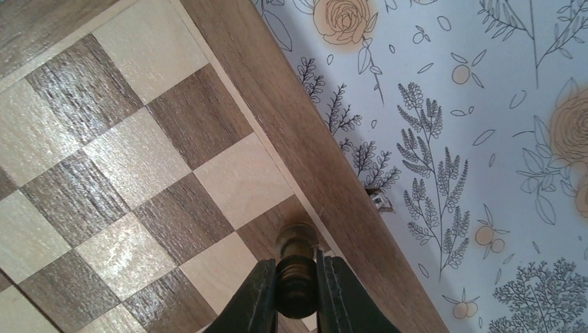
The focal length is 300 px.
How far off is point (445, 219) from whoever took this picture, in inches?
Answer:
Around 6.3 inches.
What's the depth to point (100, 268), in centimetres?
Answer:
Looks like 12.5 centimetres.
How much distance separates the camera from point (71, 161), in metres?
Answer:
I'd estimate 0.116 metres.
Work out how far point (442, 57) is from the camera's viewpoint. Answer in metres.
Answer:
Around 0.143 metres.
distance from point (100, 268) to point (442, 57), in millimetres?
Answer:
The distance is about 182 millimetres.
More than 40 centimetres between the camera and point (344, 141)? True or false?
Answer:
False.
